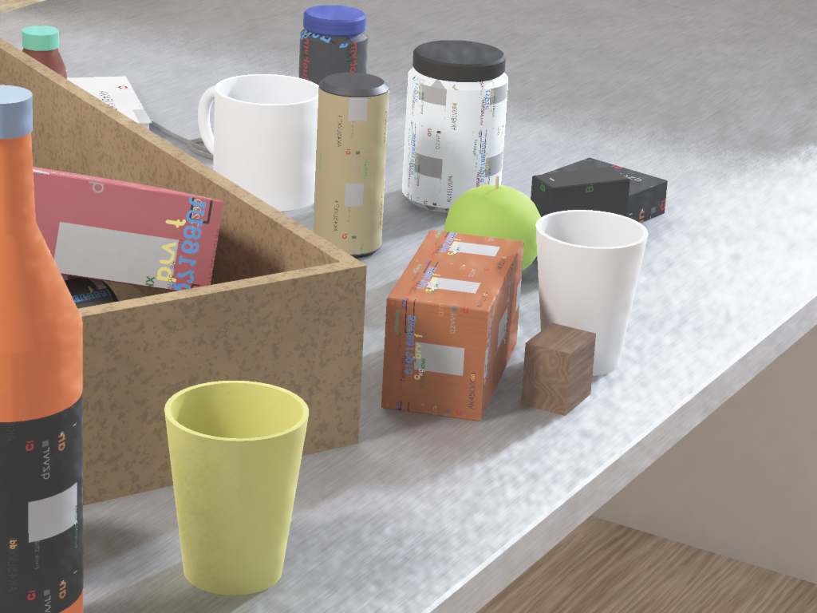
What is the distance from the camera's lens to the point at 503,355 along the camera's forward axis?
1536 mm

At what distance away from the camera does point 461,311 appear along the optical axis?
1444 mm

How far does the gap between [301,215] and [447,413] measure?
1.274ft

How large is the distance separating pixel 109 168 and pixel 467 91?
1.014 feet

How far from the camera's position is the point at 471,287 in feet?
4.84

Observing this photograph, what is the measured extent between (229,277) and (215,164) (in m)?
0.33

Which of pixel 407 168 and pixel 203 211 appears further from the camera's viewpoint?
pixel 407 168

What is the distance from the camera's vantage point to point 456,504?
135.9cm

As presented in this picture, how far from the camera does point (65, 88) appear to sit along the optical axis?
1.70m

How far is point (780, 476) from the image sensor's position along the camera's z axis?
2850 mm

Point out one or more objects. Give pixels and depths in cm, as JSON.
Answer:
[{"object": "jar", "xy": [453, 121], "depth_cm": 180.5}, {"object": "box", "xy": [451, 325], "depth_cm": 144.9}]

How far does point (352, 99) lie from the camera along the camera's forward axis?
1.68m

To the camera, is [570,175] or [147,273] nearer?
[147,273]

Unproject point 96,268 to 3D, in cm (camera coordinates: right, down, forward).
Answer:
(-18.9, -2.3, 137.7)

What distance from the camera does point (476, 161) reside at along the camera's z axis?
71.71 inches

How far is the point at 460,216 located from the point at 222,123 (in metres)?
0.24

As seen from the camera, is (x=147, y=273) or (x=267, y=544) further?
(x=147, y=273)

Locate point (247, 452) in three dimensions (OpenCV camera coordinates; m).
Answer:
(-0.085, 0.077, 1.200)
